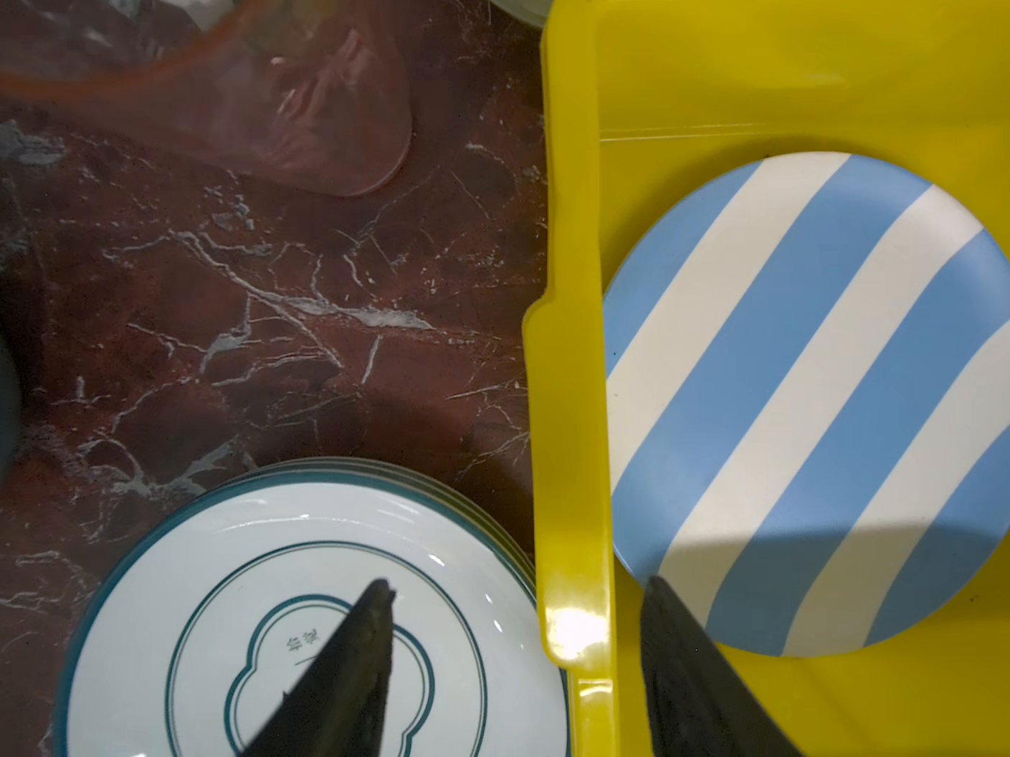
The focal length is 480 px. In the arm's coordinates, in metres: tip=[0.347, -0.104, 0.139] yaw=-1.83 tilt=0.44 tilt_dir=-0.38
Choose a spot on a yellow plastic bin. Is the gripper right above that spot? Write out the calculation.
Yellow plastic bin: at (1006, 68)
Spot straight below the gripper: (496, 437)
Offset right in the image ≈ 0.172 m
Offset up in the image ≈ 0.128 m
Image right, in the arm's axes = (cos(yaw), sin(yaw)) = (cos(-1.83), sin(-1.83)) = (-0.256, -0.967)
Image up, in the arm's axes = (-sin(yaw), cos(yaw)) = (0.967, -0.256)
Move = offset right × image right + offset up × image up = 0.172 × (-0.256, -0.967) + 0.128 × (0.967, -0.256) = (0.080, -0.199) m
New position = tip + move = (0.347, -0.104) + (0.080, -0.199) = (0.427, -0.303) m
Distance to move = √(0.080² + (-0.199)²) = 0.214 m
Lined up (within 0.02 m)? 0.214 ≥ 0.02, so no
